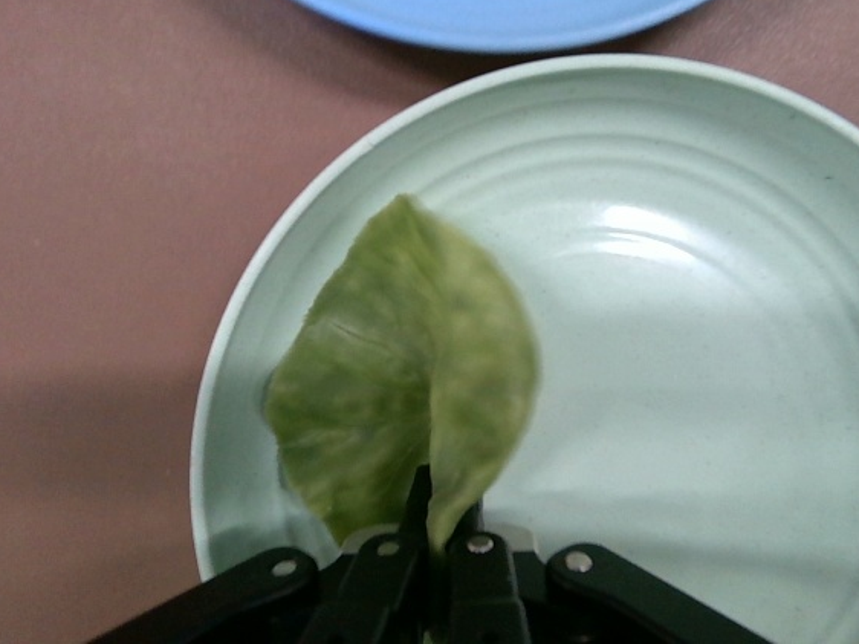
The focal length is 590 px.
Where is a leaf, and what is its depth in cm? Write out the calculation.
Pixel: (408, 369)
Opposite edges: (318, 516), (491, 260)
Size in the image = √((491 - 318)² + (516 - 260)²) = 309 px
Real size ≈ 7.6 cm
Distance from the camera = focal length · real size / size in the image = 590 · 7.6 / 309 = 14.5 cm
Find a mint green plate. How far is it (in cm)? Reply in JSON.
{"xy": [745, 283], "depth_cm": 15.1}
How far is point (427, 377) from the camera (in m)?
0.144
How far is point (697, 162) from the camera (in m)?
0.146
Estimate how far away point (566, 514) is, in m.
0.154
